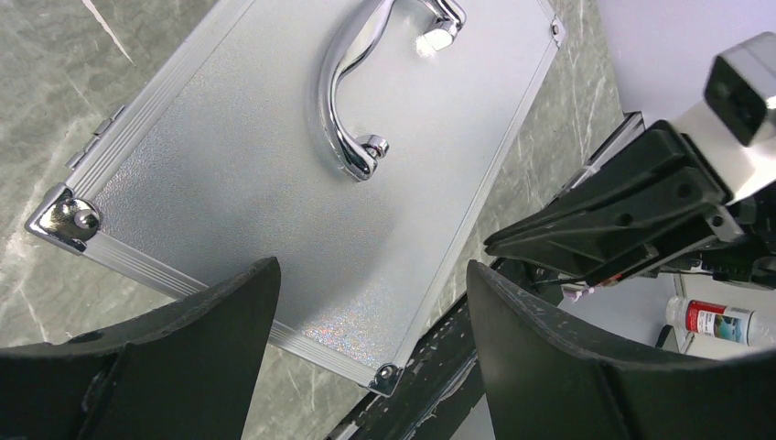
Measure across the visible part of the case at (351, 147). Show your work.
Real size ≈ 15.6 cm
Edge pixels: (169, 59), (479, 209)
Size in the image = √((479 − 169)² + (209 − 59)²) = 344 px
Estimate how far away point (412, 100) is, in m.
0.187
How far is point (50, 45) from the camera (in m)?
0.230
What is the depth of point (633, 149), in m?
0.240
